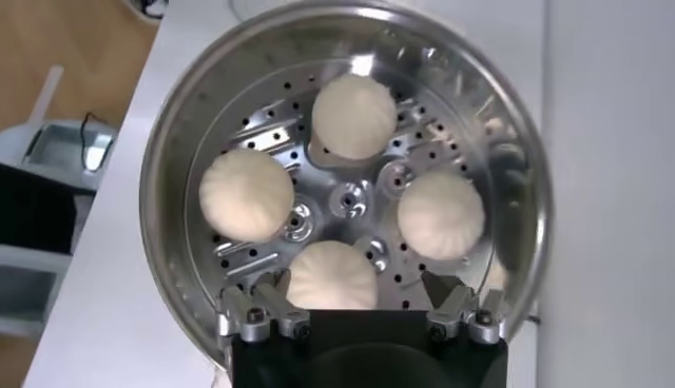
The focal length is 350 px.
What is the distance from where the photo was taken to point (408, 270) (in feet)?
1.013

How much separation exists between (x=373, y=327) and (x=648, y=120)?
39.8 cm

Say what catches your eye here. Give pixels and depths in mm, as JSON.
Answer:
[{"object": "steamer", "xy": [169, 158], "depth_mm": 254}]

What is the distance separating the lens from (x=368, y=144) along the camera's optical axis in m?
0.302

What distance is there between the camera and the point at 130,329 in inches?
15.74

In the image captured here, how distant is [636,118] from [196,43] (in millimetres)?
566

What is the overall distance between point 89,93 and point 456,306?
1.465 metres

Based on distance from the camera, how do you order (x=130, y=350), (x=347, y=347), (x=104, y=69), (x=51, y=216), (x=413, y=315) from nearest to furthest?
(x=347, y=347) → (x=413, y=315) → (x=130, y=350) → (x=51, y=216) → (x=104, y=69)

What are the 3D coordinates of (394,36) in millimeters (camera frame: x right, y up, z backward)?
(47, 139, -302)

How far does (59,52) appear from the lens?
4.031 ft

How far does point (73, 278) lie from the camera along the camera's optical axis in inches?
15.95

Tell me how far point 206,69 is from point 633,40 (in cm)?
47.3

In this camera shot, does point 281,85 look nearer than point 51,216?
Yes

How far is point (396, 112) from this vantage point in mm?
309

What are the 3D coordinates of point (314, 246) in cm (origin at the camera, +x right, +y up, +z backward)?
(-2.1, -4.0, -27.2)

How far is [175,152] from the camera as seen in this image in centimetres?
26.5

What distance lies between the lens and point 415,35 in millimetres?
292

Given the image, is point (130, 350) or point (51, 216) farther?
point (51, 216)
